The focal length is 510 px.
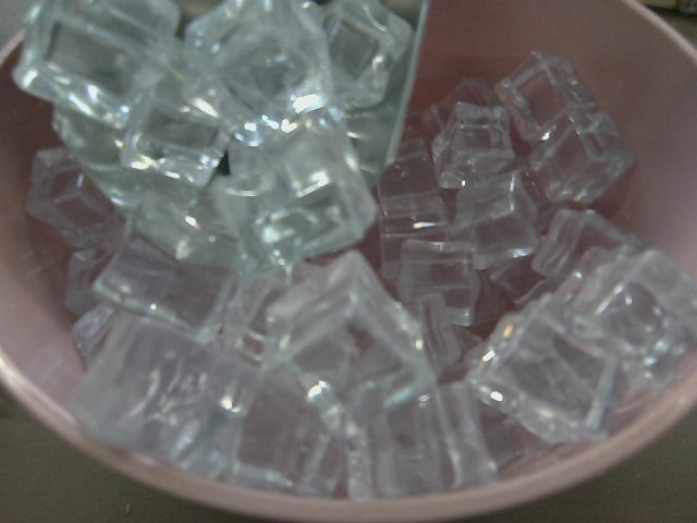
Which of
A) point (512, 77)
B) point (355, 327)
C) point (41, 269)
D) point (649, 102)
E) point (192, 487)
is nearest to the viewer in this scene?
point (192, 487)

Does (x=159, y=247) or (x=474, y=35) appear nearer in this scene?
(x=159, y=247)

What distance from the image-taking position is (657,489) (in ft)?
0.577

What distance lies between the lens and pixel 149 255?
14.5cm

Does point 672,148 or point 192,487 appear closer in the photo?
point 192,487

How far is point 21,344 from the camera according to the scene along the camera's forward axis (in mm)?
114

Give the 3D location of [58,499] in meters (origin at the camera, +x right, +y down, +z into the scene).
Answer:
(-0.097, 0.078, 0.167)

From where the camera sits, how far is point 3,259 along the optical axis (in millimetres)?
138

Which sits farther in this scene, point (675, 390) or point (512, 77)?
point (512, 77)

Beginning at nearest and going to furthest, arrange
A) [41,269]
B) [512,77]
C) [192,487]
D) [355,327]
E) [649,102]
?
1. [192,487]
2. [355,327]
3. [41,269]
4. [649,102]
5. [512,77]

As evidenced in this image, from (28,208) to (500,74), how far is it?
175mm

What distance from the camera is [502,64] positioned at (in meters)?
0.200

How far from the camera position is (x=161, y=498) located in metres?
0.169

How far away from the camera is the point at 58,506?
166 mm

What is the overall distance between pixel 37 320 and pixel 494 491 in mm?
115

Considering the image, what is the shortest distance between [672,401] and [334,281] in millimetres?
77

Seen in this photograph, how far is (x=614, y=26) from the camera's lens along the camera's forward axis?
17.0 centimetres

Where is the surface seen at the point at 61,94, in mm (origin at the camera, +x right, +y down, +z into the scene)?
(-78, -46, 137)

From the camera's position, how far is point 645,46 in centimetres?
16.5

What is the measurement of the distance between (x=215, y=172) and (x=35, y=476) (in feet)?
0.401

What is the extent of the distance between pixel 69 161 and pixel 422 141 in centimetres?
12.4

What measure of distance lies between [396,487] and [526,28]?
0.170m

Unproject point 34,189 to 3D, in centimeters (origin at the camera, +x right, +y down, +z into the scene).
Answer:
(-9.7, -2.3, 15.6)
